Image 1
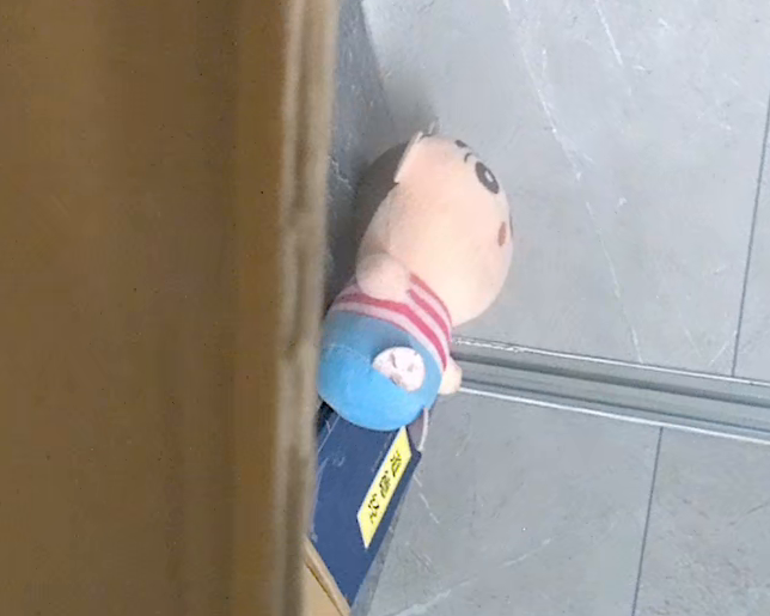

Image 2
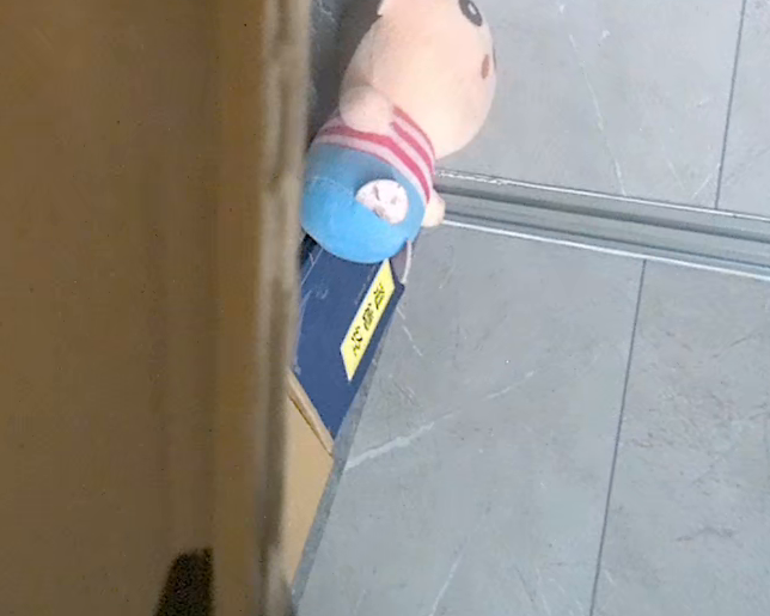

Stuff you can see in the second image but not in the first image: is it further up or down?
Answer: Down.
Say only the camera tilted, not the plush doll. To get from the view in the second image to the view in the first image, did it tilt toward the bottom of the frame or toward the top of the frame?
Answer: Toward the top of the frame.
